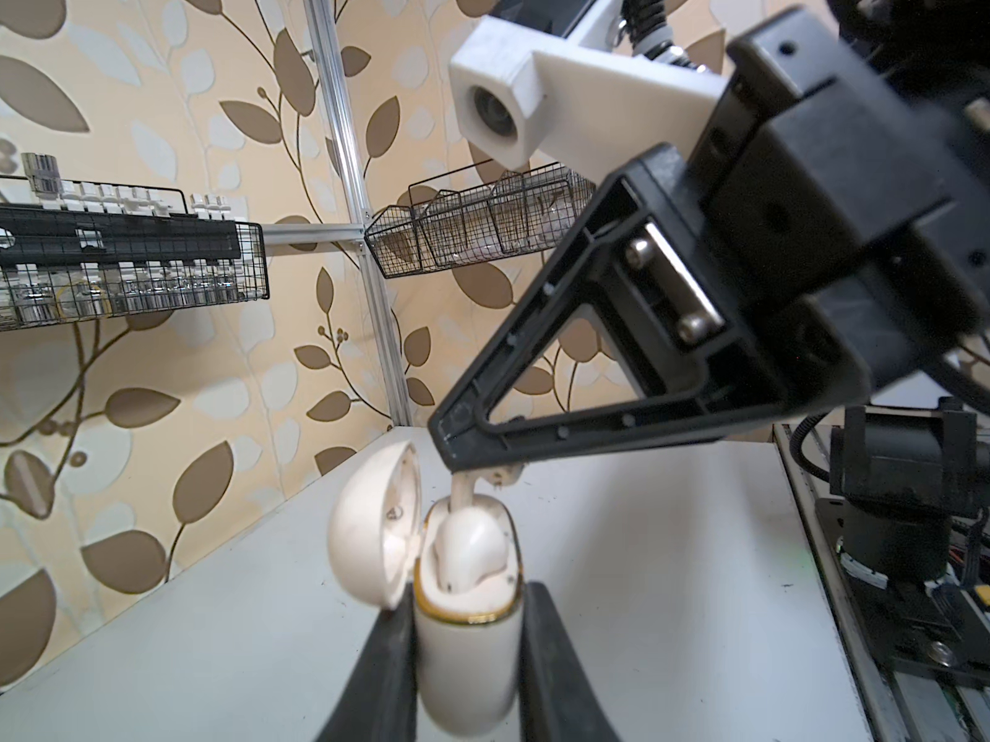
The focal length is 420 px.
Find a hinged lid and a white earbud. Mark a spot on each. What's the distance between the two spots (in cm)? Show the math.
Hinged lid: pixel (373, 539), depth ≈ 7.6 cm
White earbud: pixel (472, 542), depth ≈ 8.0 cm
Gap across the image ≈ 1.8 cm
Depth gap = 8.0 - 7.6 = 0.4 cm
Straight-line distance = √(gap across the image² + depth gap²) = √(1.8² + 0.4²) = 1.8 cm
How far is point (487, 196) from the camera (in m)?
0.714
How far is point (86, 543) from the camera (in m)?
0.498
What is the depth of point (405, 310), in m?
0.930
